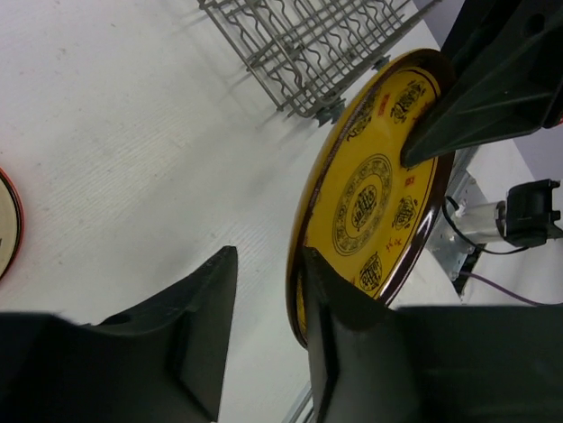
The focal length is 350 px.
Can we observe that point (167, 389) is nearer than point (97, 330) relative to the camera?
No

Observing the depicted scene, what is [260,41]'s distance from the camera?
1.484 feet

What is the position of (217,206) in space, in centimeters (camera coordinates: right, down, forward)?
(-7.1, -0.6, 39.1)

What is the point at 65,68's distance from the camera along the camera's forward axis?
0.331 metres

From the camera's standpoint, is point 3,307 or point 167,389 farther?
point 3,307

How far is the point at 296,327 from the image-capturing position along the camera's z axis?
147 mm

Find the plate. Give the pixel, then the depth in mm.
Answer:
(378, 194), 190 mm

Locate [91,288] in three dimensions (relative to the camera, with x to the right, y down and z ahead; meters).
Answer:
(-0.172, 0.069, 0.315)

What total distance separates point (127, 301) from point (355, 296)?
29.7 centimetres

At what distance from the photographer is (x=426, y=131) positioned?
0.177 meters

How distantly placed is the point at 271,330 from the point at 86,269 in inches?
8.07

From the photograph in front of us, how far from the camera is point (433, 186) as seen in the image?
215 mm

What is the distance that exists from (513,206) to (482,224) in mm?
58

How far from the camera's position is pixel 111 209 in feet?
1.094

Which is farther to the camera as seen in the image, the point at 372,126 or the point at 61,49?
the point at 61,49

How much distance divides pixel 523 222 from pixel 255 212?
37.3 centimetres

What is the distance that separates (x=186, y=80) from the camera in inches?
15.50

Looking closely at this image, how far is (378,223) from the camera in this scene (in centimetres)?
20.2
